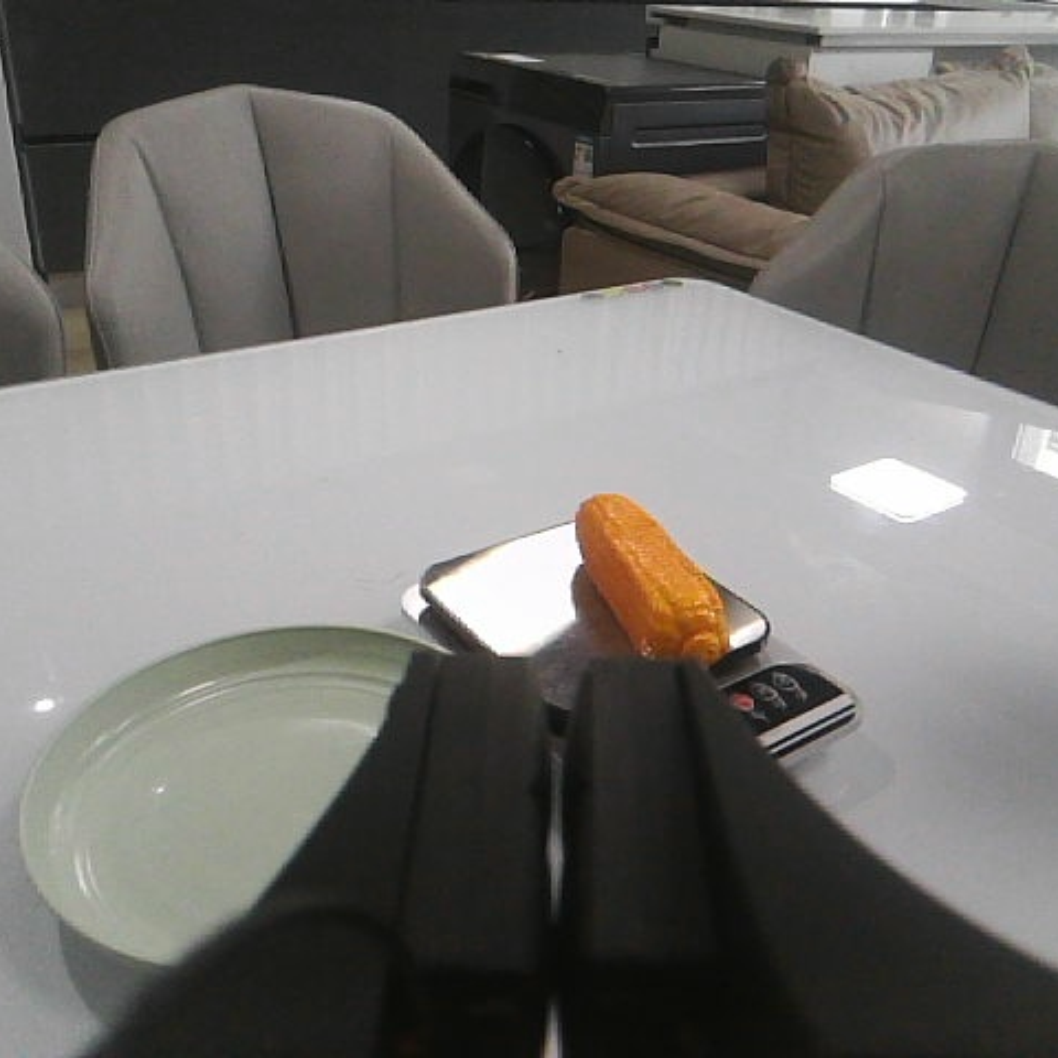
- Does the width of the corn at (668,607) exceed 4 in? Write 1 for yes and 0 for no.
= 0
